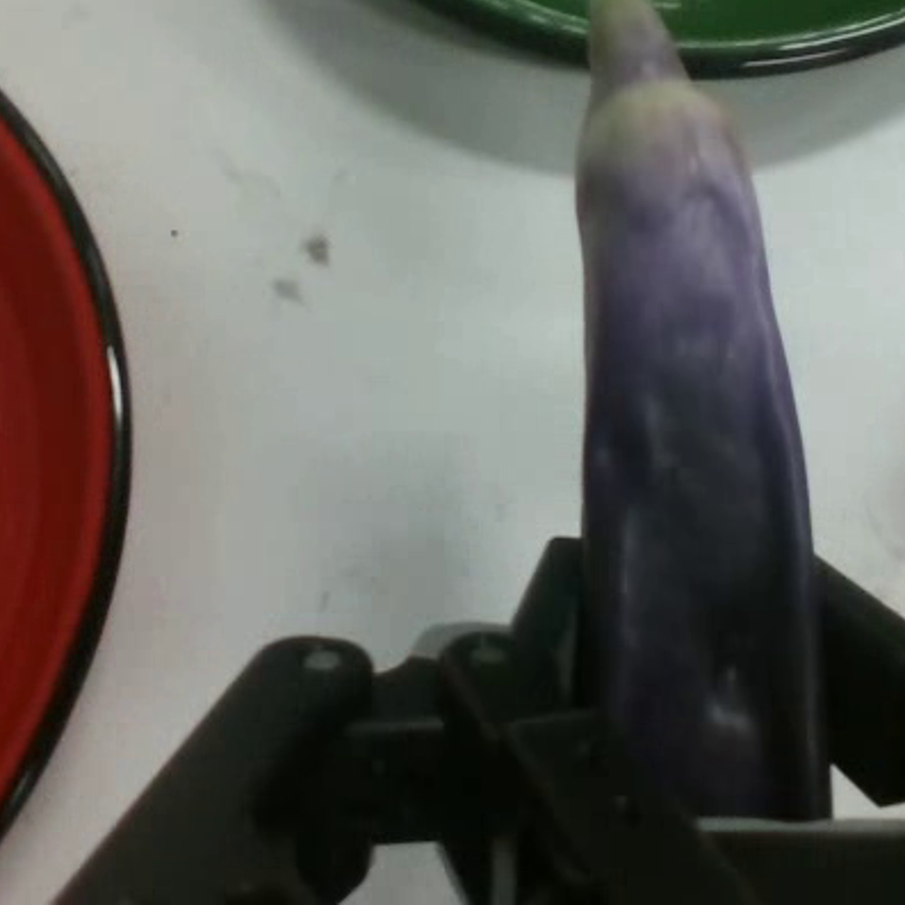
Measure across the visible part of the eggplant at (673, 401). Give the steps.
True size: about 2.4 cm
Edge pixels: (586, 407), (791, 395)
Size in pixels = sqrt((791 - 586)^2 + (407 - 395)^2) = 205 px
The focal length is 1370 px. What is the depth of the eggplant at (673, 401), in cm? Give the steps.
Distance from the camera = focal length * true size / size in pixels = 1370 * 2.4 / 205 = 16.0 cm
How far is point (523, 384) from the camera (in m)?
0.307
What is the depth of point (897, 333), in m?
0.309
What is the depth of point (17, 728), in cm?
25.6
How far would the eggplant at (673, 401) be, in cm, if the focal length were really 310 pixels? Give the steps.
Distance from the camera = focal length * true size / size in pixels = 310 * 2.4 / 205 = 3.6 cm
